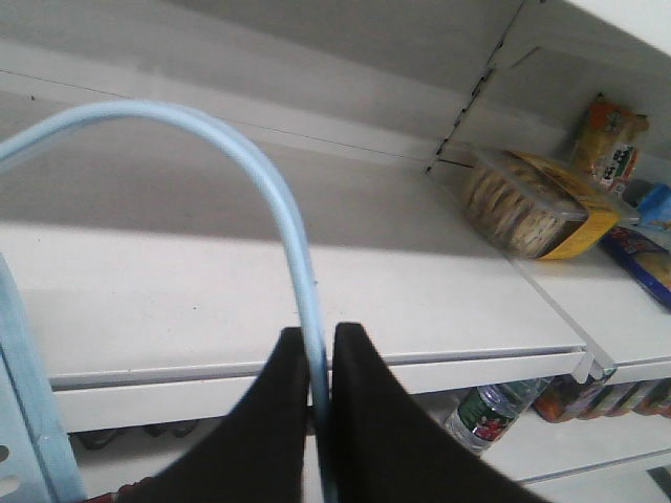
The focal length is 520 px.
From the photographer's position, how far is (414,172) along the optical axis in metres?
0.766

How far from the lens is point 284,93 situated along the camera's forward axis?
62.3 cm

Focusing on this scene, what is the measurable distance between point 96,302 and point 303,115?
15.05 inches

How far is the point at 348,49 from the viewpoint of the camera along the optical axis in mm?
613

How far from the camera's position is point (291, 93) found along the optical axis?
0.626m

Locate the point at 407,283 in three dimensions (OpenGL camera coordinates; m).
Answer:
(0.084, -0.055, -0.510)

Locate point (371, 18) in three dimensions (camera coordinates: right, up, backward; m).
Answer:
(0.057, 0.242, -0.597)

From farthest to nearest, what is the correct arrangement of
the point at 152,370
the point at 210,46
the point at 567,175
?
the point at 567,175, the point at 210,46, the point at 152,370

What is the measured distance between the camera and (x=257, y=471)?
6.4 centimetres

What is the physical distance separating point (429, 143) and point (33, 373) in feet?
2.038

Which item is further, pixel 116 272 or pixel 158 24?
pixel 158 24

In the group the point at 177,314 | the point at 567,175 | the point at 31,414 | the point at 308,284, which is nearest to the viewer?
the point at 308,284

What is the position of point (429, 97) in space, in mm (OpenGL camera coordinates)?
(144, 176, -697)

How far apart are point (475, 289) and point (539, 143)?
1.288 ft

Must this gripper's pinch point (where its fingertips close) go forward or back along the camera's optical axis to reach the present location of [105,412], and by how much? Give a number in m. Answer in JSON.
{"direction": "forward", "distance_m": 0.186}

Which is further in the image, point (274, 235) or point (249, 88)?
point (249, 88)

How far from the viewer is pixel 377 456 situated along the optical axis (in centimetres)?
6.8

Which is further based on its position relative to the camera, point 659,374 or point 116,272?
point 659,374

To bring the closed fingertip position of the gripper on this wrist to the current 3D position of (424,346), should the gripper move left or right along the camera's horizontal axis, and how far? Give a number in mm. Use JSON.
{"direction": "right", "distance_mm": 86}

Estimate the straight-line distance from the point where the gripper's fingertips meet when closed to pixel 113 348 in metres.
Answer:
0.244

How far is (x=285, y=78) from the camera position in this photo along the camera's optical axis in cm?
61.0

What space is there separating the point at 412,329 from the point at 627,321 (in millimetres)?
343

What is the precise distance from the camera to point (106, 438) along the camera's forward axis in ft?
1.878

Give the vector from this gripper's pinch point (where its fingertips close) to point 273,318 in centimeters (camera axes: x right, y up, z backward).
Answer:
(-3.9, -4.0, -27.8)

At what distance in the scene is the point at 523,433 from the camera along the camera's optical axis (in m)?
0.849

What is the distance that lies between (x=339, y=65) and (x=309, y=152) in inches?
4.57

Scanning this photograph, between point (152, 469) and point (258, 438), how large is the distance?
0.595m
